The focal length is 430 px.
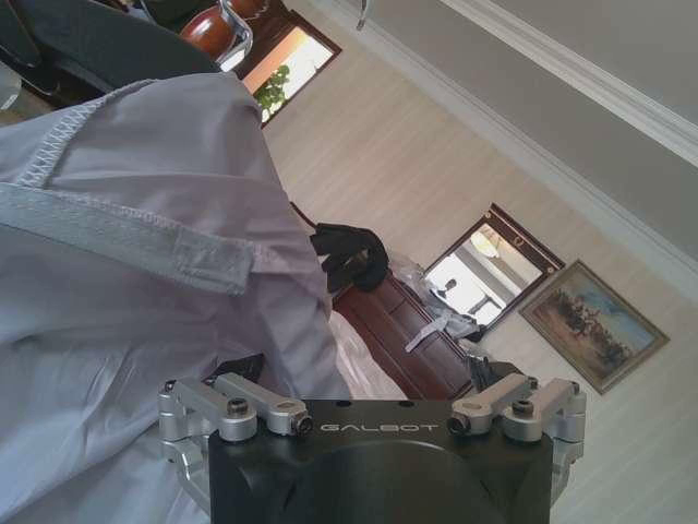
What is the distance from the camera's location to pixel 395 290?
10.626ft

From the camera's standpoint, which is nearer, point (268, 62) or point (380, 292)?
point (380, 292)

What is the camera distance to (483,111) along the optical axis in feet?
12.624

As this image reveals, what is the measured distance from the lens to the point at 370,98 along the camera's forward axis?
4.296 meters

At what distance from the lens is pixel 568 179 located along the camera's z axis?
11.468 feet

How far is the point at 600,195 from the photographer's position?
131.87 inches

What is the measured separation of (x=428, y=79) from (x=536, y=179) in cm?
145.2

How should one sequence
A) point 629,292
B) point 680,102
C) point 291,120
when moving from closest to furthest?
point 680,102 → point 629,292 → point 291,120

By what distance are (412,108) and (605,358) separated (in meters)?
2.731

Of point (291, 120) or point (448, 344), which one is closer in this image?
point (448, 344)

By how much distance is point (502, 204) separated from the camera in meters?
3.623

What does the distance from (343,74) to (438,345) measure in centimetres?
303.0

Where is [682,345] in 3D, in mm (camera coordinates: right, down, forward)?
(2393, 571, 2984)

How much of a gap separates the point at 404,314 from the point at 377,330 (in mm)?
229

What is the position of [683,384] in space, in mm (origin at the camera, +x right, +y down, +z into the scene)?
(2358, 835, 2932)

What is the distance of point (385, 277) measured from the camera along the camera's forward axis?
3.292 meters

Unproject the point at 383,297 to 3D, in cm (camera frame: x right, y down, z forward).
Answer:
(29.9, 24.9, 326.0)

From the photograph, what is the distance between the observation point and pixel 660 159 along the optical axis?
254.4 centimetres

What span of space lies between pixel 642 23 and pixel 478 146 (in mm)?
1757

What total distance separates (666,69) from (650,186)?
2.881ft

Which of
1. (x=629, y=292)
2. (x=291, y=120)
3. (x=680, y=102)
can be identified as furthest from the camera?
(x=291, y=120)

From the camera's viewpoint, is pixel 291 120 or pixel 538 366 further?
pixel 291 120

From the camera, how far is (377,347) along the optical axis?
3.185 m
